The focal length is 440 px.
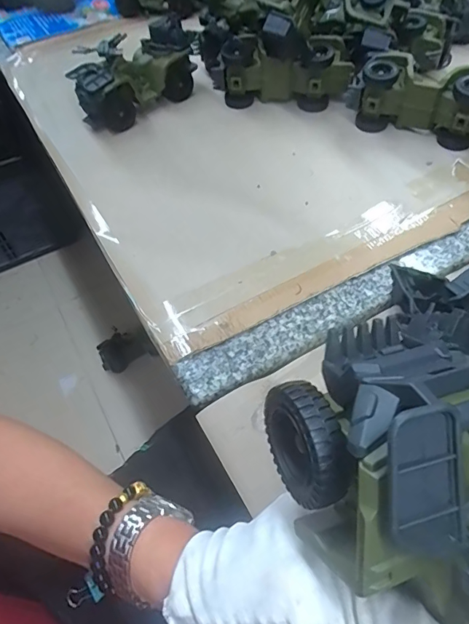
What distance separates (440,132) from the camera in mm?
603

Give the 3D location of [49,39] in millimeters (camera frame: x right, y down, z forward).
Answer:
(-368, -542, 884)

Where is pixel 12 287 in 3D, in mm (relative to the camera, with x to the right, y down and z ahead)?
(-688, -76, 1380)

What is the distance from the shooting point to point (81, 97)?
0.625 m

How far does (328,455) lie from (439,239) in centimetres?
42.8

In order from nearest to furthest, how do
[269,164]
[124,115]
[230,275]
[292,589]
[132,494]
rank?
1. [292,589]
2. [132,494]
3. [230,275]
4. [269,164]
5. [124,115]

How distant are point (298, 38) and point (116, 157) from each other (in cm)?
29.2

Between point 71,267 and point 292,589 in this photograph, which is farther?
point 71,267

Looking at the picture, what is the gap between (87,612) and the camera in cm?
29.2

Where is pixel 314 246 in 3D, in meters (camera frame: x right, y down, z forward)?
(0.090, -0.073, 0.495)

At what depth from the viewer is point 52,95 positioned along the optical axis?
0.698 m

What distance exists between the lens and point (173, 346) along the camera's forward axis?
425 millimetres

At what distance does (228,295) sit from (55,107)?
1.516 ft

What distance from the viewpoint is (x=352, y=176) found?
56.0 cm

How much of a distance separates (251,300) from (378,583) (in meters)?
0.333

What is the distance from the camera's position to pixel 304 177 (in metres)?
0.562

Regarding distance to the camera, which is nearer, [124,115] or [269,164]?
[269,164]

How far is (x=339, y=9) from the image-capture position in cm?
64.9

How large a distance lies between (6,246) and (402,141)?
3.964ft

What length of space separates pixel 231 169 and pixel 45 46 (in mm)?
606

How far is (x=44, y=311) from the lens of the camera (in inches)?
52.81

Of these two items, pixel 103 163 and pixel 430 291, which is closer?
pixel 430 291

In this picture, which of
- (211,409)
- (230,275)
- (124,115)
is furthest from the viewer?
(124,115)
